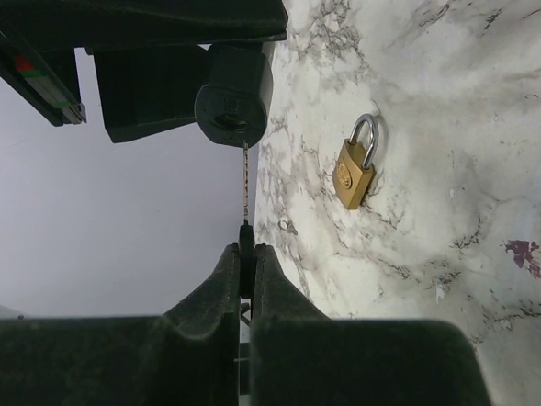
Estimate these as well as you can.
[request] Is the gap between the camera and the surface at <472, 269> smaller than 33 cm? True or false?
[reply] True.
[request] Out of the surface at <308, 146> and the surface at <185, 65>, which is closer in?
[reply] the surface at <185, 65>
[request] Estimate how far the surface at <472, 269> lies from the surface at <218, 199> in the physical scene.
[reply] Around 57.0 cm.
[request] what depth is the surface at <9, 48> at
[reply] Looks like 11.0 cm.
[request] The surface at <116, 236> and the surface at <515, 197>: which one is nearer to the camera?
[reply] Looks like the surface at <515, 197>.
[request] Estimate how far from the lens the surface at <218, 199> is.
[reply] Roughly 68.1 cm from the viewpoint.
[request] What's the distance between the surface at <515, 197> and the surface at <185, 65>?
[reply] Looks like 15.0 cm.
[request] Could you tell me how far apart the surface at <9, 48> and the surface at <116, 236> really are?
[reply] Best guess: 59.9 cm.
